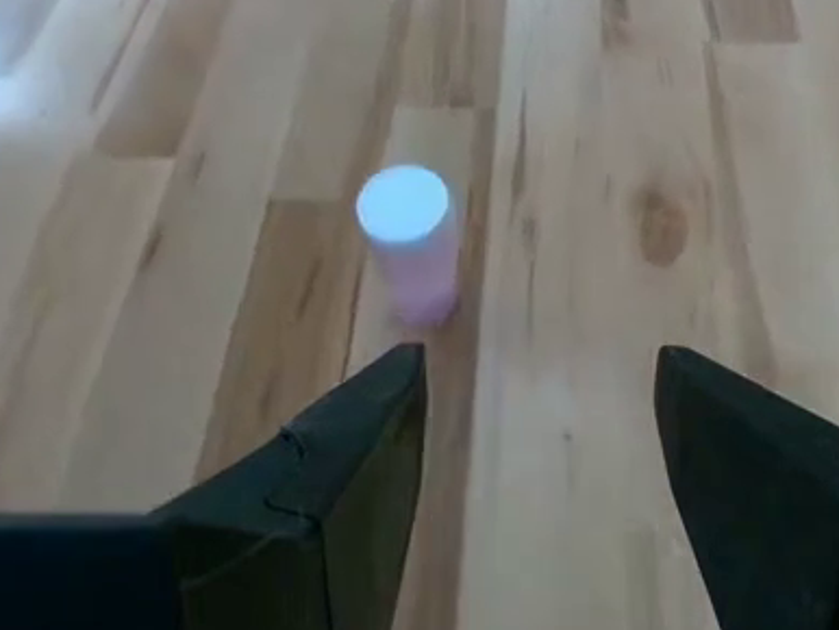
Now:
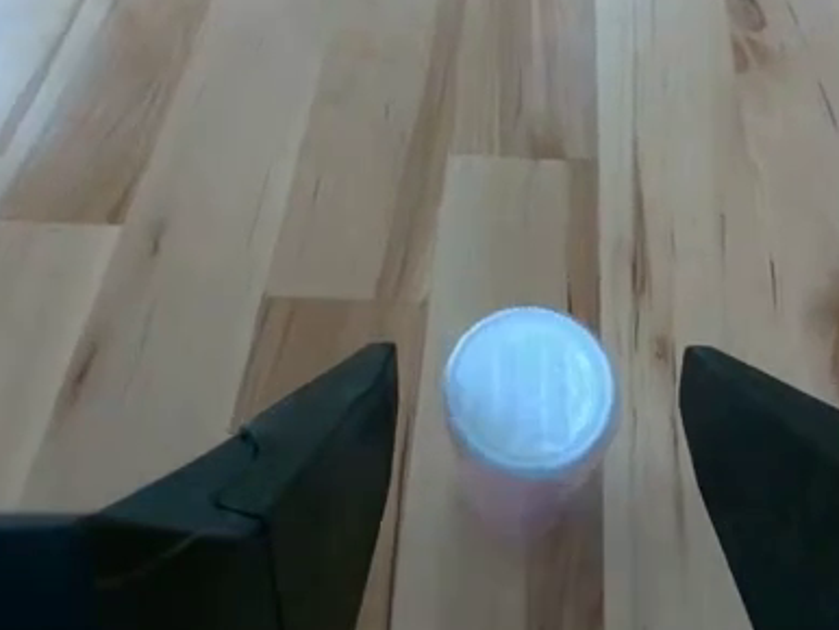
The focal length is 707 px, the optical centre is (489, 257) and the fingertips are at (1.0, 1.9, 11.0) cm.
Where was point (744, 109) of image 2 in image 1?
[603, 73]
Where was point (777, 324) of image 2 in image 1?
[607, 212]
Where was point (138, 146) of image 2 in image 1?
[184, 107]
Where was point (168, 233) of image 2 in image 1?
[206, 162]
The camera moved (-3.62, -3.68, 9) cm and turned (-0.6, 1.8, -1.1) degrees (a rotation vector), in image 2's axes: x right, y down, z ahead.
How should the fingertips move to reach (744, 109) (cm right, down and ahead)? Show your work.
In image 1: (603, 73)
Lens distortion: small
With the camera's turn undone = (603, 73) rotated by (0.6, -1.8, 1.1) degrees = (584, 68)
Parallax in x = 584 - 744 = -160 px
Pixels from centre = 584 - 489 = 95 px
Depth = (focal length * move right - pixels from centre * move ahead) / parallax = (707 * (-3.62) - 95 * 9) / (-160) = (-2559.34 - 855) / (-160) = -3414.34 / (-160) = 21.3 cm
Right of the camera = (x - centre x) * depth / focal length = (744 - 489) * 21.3 / 707 = 7.7 cm
Down from the camera = (y - centre y) * depth / focal length = (109 - 257) * 21.3 / 707 = -4.5 cm
Offset = (right, down, depth) - fingertips = (7.7, -4.5, 21.3) - (1.0, 1.9, 11.0) = (6.7, -6.4, 10.3) cm
Between the fingers? no
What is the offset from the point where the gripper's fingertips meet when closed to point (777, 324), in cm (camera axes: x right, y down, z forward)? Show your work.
In image 1: (607, 212)
Lens distortion: small
With the camera's turn undone = (607, 212) rotated by (0.6, -1.8, 1.1) degrees = (585, 207)
Parallax in x = 585 - 777 = -192 px
Pixels from centre = 585 - 489 = 96 px
Depth = (focal length * move right - pixels from centre * move ahead) / parallax = (707 * (-3.62) - 96 * 9) / (-192) = (-2559.34 - 864) / (-192) = -3423.34 / (-192) = 17.8 cm
Right of the camera = (x - centre x) * depth / focal length = (777 - 489) * 17.8 / 707 = 7.3 cm
Down from the camera = (y - centre y) * depth / focal length = (324 - 257) * 17.8 / 707 = 1.7 cm
Offset = (right, down, depth) - fingertips = (7.3, 1.7, 17.8) - (1.0, 1.9, 11.0) = (6.3, -0.2, 6.8) cm
Between the fingers? no
